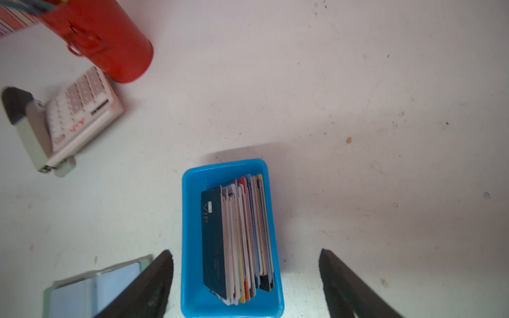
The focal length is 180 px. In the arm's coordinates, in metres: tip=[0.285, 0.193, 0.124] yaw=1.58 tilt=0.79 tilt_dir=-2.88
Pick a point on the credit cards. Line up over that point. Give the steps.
Credit cards: pixel (236, 236)
Spot straight below the gripper: (260, 241)
Gap right in the picture ≈ -0.022 m
Gap up in the picture ≈ 0.003 m
Picture right, in the arm's axes = (cos(yaw), sin(yaw)) = (cos(1.58), sin(1.58)) = (-0.009, 1.000)
Picture up, in the arm's axes = (-sin(yaw), cos(yaw)) = (-1.000, -0.009)
Move = gap right · picture right + gap up · picture up = -0.022 · (-0.009, 1.000) + 0.003 · (-1.000, -0.009) = (-0.003, -0.022) m
New position = tip + move = (0.285, 0.193) + (-0.003, -0.022) = (0.282, 0.171) m
Distance to move = √((-0.003)² + (-0.022)²) = 0.022 m
Lined up already (within 0.02 m)? 0.022 ≥ 0.02, so no
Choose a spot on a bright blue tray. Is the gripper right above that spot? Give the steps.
Bright blue tray: pixel (189, 220)
Spot straight below the gripper: (260, 241)
Gap right in the picture ≈ -0.074 m
Gap up in the picture ≈ 0.017 m
Picture right, in the arm's axes = (cos(yaw), sin(yaw)) = (cos(1.58), sin(1.58)) = (-0.009, 1.000)
Picture up, in the arm's axes = (-sin(yaw), cos(yaw)) = (-1.000, -0.009)
Move = gap right · picture right + gap up · picture up = -0.074 · (-0.009, 1.000) + 0.017 · (-1.000, -0.009) = (-0.016, -0.074) m
New position = tip + move = (0.285, 0.193) + (-0.016, -0.074) = (0.269, 0.119) m
Distance to move = √((-0.016)² + (-0.074)²) = 0.076 m
Lined up (within 0.02 m)? 0.076 ≥ 0.02, so no
